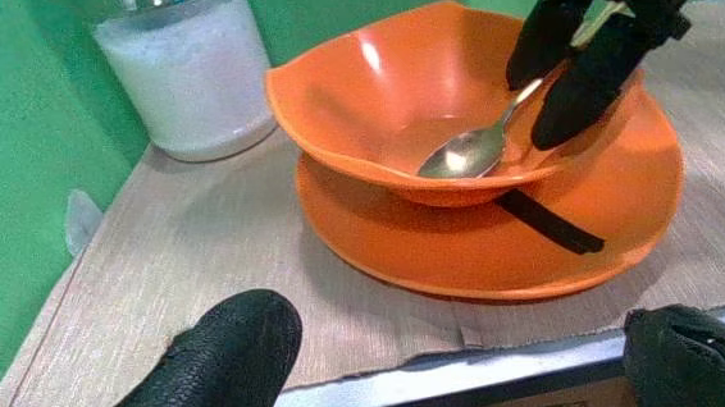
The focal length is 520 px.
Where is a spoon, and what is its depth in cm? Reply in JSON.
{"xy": [468, 155], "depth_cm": 28.9}
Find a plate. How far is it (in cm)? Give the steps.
Pixel: (619, 190)
Edge pixels: (325, 244), (682, 178)
Apparent size = √((682 − 325)² + (244 − 178)²) = 363 px
True size ≈ 18.5 cm
Depth = focal length × true size / apparent size = 520 × 18.5 / 363 = 26.5 cm
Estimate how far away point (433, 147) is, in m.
0.324
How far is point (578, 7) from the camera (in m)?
0.264
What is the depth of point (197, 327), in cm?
8.0
